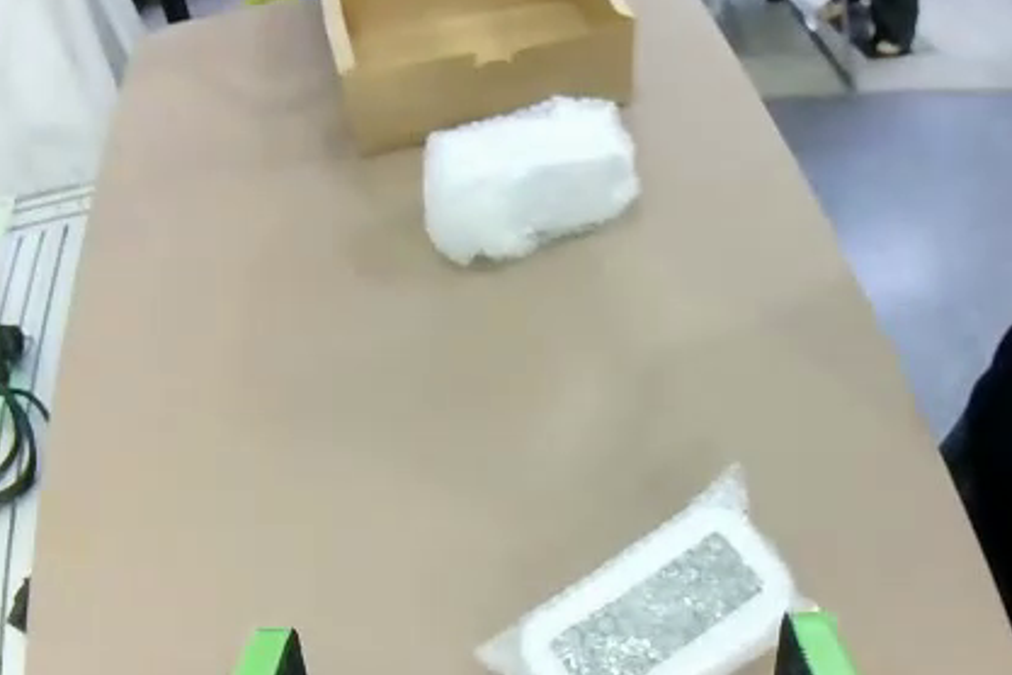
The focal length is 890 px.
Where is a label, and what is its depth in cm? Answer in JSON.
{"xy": [644, 632], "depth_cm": 42.4}
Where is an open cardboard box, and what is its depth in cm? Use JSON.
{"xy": [472, 23], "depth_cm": 81.7}
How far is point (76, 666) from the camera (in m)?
0.471
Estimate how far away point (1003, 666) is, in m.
0.452
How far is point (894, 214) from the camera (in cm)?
192.0
